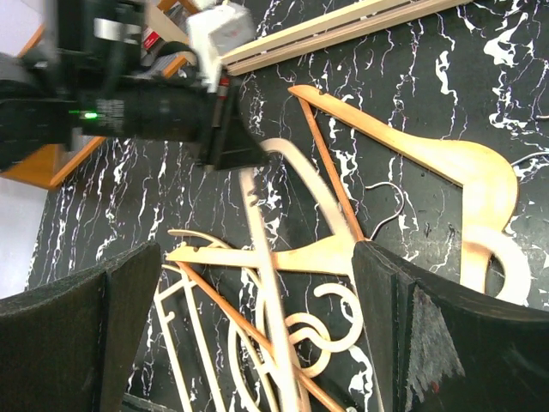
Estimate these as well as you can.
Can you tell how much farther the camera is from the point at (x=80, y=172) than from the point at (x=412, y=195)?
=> 0.360 metres
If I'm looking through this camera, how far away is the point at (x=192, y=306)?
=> 0.422 metres
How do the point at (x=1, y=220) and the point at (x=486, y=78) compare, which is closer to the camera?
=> The point at (x=486, y=78)
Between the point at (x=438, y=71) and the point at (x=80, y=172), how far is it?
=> 0.684 metres
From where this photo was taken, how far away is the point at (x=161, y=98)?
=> 0.298 metres
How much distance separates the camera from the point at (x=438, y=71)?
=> 0.362 metres
